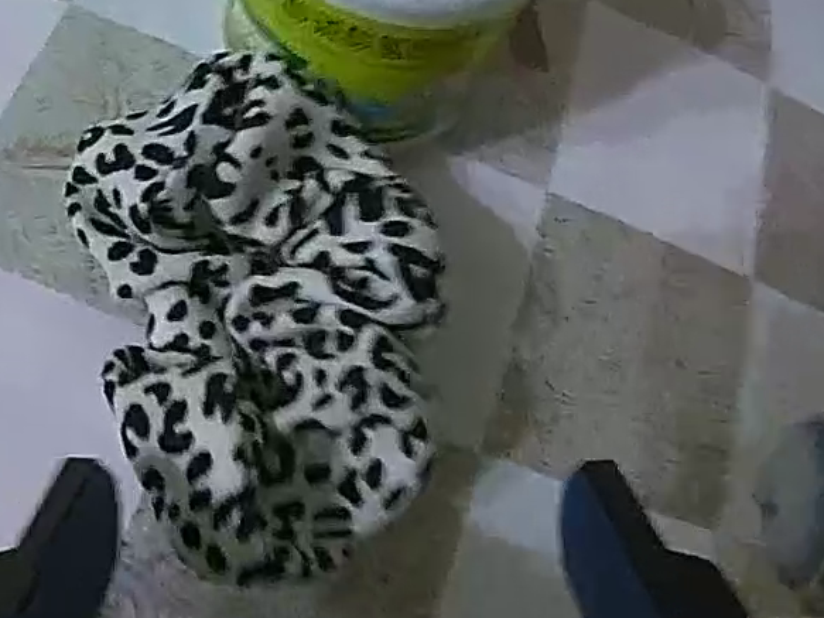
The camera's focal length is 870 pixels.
1. Would the black-and-white spotted scrunchie at (284, 267) turn out too wide for fingers spreading to 2.8 cm? (yes/no)
yes
2. Identify the direction, left or right, in which the black-and-white spotted scrunchie at (284, 267) must move to be horizontally centred in the picture.
right
